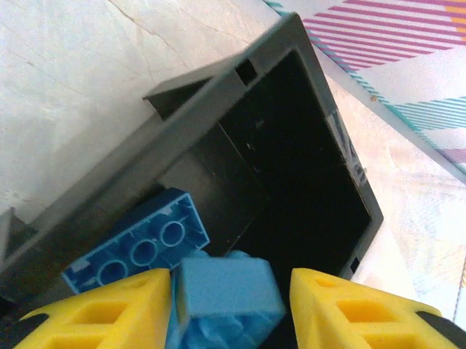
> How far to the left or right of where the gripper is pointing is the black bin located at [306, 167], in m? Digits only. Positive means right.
+0.041
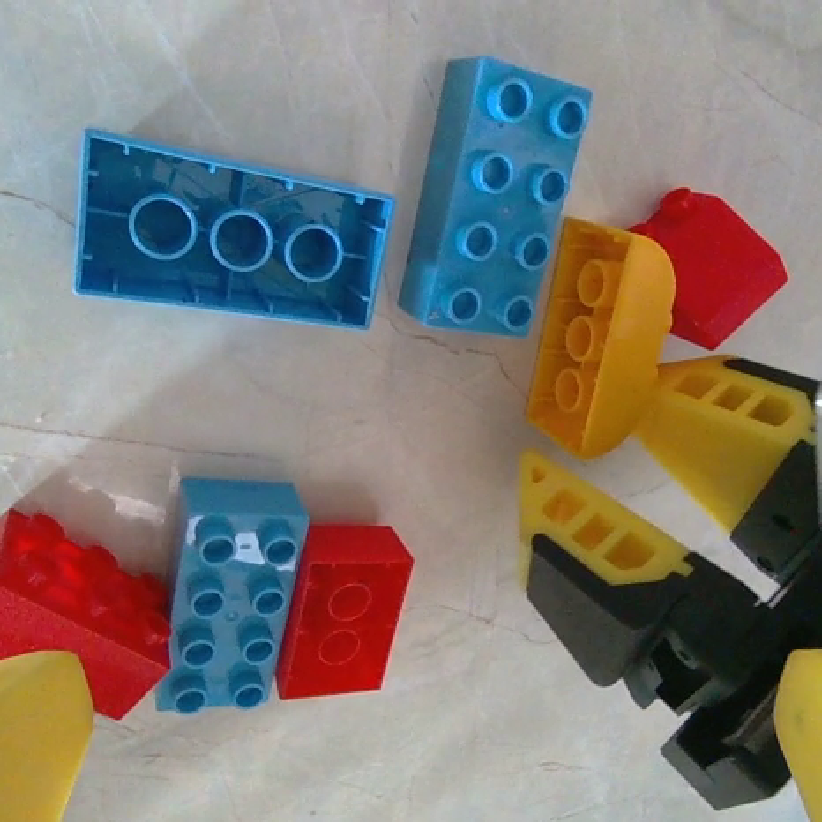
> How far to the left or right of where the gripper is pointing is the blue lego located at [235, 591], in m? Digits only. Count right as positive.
-0.052
